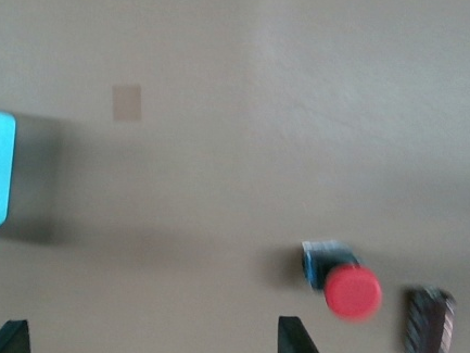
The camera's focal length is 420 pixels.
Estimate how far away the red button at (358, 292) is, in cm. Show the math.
Real size ≈ 3.9 cm
Endpoints: (325, 292), (381, 292)
Size in the image = 381 − 325 = 56 px
Distance = focal length × real size / size in the image = 420 × 3.9 / 56 = 29.2 cm
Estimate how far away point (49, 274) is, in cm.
37.5
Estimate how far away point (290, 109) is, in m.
0.350
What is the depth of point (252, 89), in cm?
34.8
